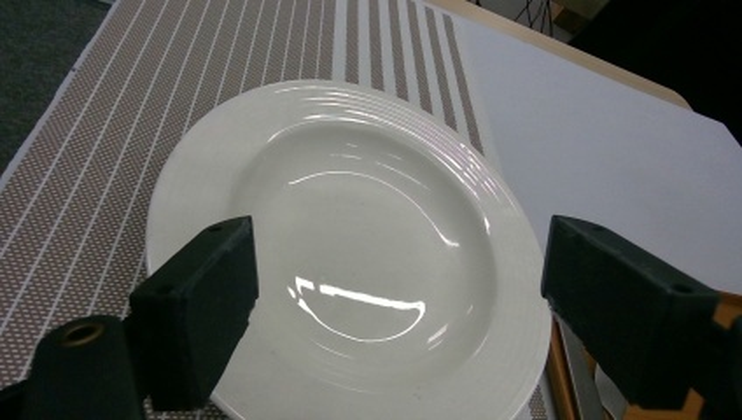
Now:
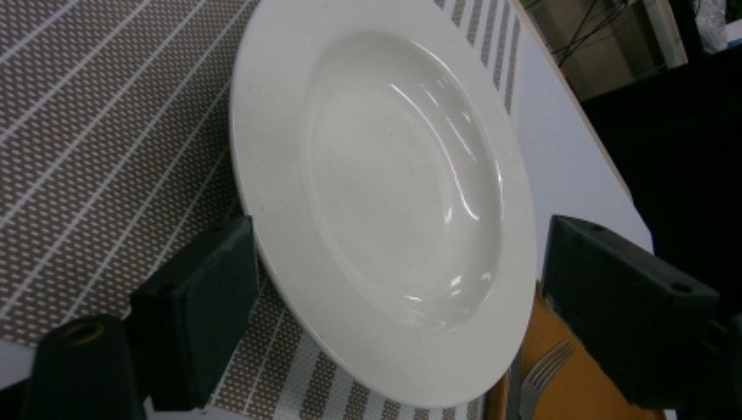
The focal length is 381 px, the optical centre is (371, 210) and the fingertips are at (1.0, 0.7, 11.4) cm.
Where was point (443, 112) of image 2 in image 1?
[383, 164]
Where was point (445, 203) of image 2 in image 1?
[417, 242]
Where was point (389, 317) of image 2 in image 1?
[379, 393]
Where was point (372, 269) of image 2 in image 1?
[358, 347]
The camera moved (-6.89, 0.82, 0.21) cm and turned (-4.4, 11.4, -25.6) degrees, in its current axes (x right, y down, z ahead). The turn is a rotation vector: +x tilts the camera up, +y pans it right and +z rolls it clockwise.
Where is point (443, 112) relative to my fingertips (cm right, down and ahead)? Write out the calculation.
In image 1: (383, 164)
Lens distortion: small
Corrected for the turn = (383, 164) rotated by (4.4, -11.4, 25.6) degrees = (335, 127)
Shift in x = 335 - 443 = -108 px
Pixels from centre = 335 - 371 = -36 px
Depth = (focal length * move right - pixels from centre * move ahead) / shift = (381 * (-6.89) - (-36) * 0.21) / (-108) = (-2625.09 - (-7.56)) / (-108) = -2617.53 / (-108) = 24.2 cm
Right of the camera = (x - centre x) * depth / focal length = (443 - 371) * 24.2 / 381 = 4.6 cm
Down from the camera = (y - centre y) * depth / focal length = (112 - 210) * 24.2 / 381 = -6.2 cm
From the fingertips = (right, down, depth) - fingertips = (4.6, -6.2, 24.2) - (1.0, 0.7, 11.4) = (3.6, -6.9, 12.8) cm
Between the fingers? no
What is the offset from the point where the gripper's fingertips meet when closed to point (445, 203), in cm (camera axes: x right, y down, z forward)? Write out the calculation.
In image 1: (417, 242)
Lens distortion: small
Corrected for the turn = (417, 242) rotated by (4.4, -11.4, 25.6) degrees = (332, 213)
Shift in x = 332 - 445 = -113 px
Pixels from centre = 332 - 371 = -39 px
Depth = (focal length * move right - pixels from centre * move ahead) / shift = (381 * (-6.89) - (-39) * 0.21) / (-113) = (-2625.09 - (-8.19)) / (-113) = -2616.9 / (-113) = 23.2 cm
Right of the camera = (x - centre x) * depth / focal length = (445 - 371) * 23.2 / 381 = 4.5 cm
Down from the camera = (y - centre y) * depth / focal length = (203 - 210) * 23.2 / 381 = -0.4 cm
From the fingertips = (right, down, depth) - fingertips = (4.5, -0.4, 23.2) - (1.0, 0.7, 11.4) = (3.5, -1.1, 11.8) cm
Between the fingers? no
